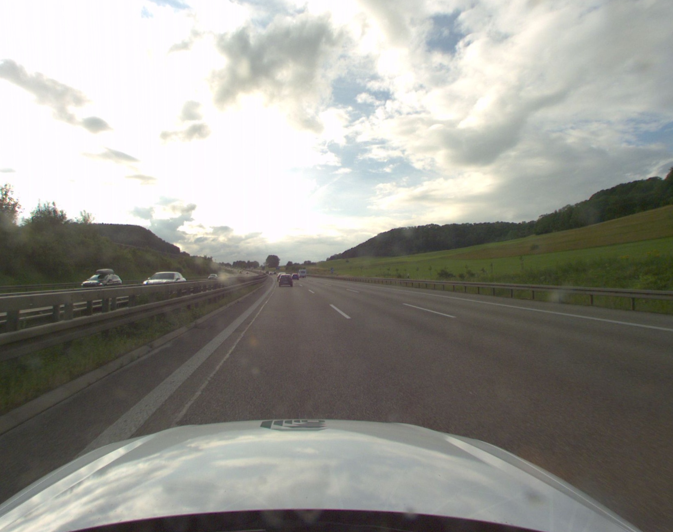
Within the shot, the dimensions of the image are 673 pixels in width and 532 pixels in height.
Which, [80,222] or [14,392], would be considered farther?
[80,222]

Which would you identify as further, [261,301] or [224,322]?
[261,301]

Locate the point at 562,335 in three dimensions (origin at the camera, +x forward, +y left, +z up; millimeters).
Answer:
(9734, -5045, -1581)

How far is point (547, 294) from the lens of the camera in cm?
2347

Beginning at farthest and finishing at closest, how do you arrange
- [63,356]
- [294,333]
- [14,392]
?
[294,333], [63,356], [14,392]

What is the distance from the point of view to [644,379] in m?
5.90

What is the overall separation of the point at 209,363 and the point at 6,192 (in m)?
49.7

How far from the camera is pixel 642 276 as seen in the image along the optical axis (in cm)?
2066

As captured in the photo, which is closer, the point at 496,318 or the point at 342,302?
the point at 496,318

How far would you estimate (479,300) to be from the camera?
21.4 metres

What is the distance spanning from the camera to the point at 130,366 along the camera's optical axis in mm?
6097

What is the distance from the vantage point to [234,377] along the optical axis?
5645 millimetres

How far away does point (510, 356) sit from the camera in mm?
7328

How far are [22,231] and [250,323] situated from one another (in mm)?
38697

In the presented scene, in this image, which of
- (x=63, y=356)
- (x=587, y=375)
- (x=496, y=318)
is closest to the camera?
(x=63, y=356)

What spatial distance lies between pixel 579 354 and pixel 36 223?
57226mm

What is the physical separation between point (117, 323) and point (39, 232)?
155 feet

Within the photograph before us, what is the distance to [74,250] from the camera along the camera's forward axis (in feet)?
154

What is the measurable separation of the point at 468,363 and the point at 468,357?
494mm

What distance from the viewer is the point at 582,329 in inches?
422

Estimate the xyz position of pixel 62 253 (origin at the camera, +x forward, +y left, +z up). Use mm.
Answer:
(41062, 31162, 1330)

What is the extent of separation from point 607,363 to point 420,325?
199 inches

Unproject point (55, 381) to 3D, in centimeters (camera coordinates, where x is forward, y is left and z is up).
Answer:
(464, 363, -147)
